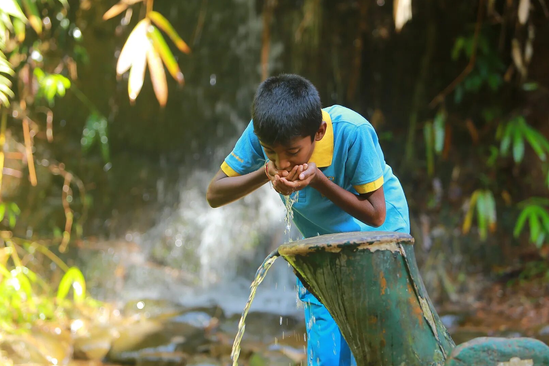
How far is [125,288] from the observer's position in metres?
5.82

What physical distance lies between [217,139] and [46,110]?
188 centimetres

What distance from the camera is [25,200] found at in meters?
5.90

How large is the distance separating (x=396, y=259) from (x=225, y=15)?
5.42 metres

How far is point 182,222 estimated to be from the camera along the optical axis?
650 cm

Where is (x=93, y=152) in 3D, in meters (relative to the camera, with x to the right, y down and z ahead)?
(-1.97, -0.34, 6.30)

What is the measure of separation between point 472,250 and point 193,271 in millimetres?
2860

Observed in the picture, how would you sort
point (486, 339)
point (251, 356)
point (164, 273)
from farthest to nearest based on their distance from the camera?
point (164, 273)
point (251, 356)
point (486, 339)

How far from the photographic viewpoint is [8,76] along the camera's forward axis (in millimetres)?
5237

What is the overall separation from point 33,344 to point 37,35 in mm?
2644

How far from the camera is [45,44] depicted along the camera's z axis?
17.3ft

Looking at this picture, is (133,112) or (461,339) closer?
(461,339)

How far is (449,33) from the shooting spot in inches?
234

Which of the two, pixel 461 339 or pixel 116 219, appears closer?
pixel 461 339

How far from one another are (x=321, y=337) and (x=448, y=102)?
4.27m

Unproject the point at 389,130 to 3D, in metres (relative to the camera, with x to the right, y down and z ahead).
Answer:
(1.24, -0.57, 6.35)

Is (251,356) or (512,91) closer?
(251,356)

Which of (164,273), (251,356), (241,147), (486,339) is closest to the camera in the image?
(486,339)

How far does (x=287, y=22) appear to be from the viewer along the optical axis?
6492 millimetres

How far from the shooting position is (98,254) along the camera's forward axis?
19.7ft

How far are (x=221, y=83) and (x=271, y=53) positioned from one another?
0.69 metres

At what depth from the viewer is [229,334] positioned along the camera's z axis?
4931mm

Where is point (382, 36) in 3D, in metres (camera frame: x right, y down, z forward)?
(1.14, -1.56, 6.20)
